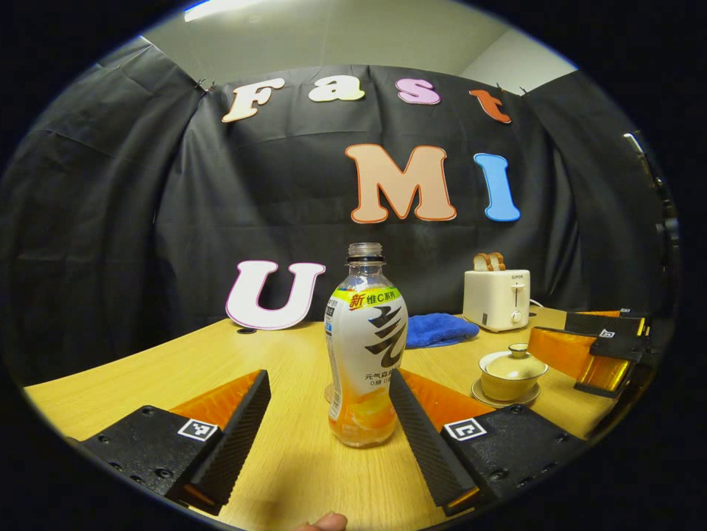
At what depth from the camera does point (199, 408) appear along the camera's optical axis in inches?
2.81

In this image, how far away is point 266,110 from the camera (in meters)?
0.721

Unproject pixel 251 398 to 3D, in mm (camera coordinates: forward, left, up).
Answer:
(92, 49, -76)

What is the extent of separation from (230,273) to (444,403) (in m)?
0.769

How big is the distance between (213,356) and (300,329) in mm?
279

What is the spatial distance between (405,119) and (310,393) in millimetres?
1000

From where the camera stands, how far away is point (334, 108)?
2.389 feet

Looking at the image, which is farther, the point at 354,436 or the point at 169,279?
the point at 169,279

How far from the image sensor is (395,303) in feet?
0.468

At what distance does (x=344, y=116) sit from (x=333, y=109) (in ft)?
0.197

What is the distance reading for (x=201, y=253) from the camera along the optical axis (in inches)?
26.80

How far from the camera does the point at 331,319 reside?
5.67 inches

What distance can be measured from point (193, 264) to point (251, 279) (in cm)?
22.5

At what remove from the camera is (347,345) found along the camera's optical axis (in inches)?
5.32

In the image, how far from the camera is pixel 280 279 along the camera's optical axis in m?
0.734

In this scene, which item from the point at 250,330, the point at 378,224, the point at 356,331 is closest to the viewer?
the point at 356,331

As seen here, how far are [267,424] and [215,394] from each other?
5.84 inches

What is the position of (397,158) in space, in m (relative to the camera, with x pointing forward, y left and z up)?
(0.731, -0.160, 0.417)

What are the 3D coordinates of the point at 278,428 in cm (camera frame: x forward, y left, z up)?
(17.6, 7.2, -18.9)

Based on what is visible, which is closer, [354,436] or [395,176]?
[354,436]

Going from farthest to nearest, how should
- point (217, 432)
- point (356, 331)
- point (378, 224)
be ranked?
point (378, 224) > point (356, 331) > point (217, 432)

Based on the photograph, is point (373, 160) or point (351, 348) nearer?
point (351, 348)

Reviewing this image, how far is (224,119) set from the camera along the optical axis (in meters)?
0.707
